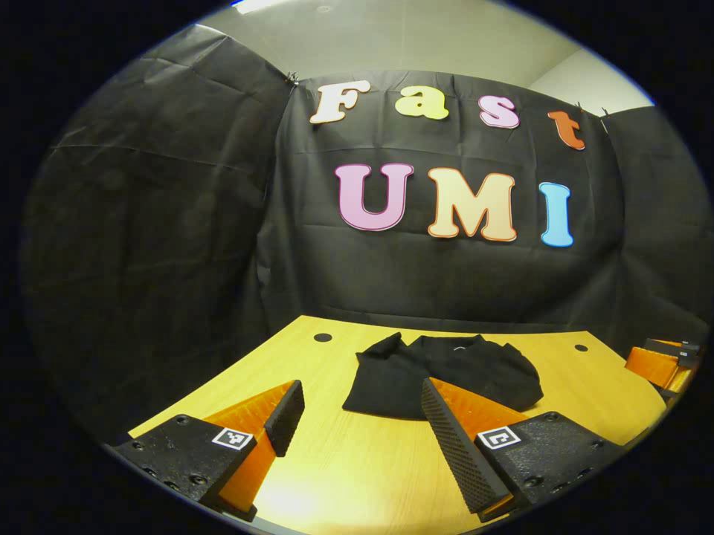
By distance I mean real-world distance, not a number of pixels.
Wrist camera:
The direct distance between the spot at pixel (214,268) and the spot at pixel (419,148) works out to 897 mm.
The spot at pixel (552,270) has a depth from the camera of 668 mm.
For the spot at pixel (288,307) versus the spot at pixel (419,148), the deeper object is the spot at pixel (288,307).
The distance from the camera to the spot at pixel (341,267) is 915 mm.
Of the spot at pixel (407,102) and the spot at pixel (558,188), the one nearer the lens is the spot at pixel (558,188).
The depth of the spot at pixel (214,268) is 708 mm.
